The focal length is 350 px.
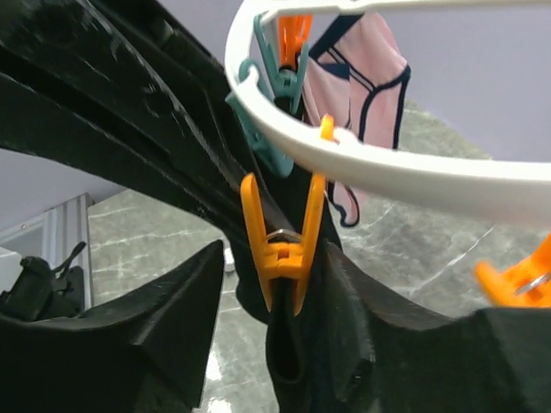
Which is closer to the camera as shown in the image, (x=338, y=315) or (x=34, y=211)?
(x=338, y=315)

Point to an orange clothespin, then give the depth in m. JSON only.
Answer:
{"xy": [281, 248], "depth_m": 0.128}

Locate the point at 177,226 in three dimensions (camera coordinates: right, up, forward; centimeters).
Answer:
(-18.0, -3.7, 64.4)

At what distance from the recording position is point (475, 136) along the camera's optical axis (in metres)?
0.61

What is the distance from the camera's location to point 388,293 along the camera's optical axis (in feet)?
0.29

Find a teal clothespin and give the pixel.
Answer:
[284, 85]

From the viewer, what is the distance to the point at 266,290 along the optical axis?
13.1cm

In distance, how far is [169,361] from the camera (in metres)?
0.08

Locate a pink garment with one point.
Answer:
[365, 75]

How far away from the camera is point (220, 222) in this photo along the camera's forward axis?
5.48 inches

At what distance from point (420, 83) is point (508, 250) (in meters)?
0.38

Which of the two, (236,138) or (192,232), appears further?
(192,232)

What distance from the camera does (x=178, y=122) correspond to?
0.12 metres

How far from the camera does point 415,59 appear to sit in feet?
2.23

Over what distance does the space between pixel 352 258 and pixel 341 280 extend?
0.44 metres

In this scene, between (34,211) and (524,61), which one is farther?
(34,211)

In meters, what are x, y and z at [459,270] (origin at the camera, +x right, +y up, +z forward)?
(0.254, -0.089, 0.476)

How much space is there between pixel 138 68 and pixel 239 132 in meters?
0.07

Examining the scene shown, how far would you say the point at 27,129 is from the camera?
0.337ft

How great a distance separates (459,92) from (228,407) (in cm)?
62.1
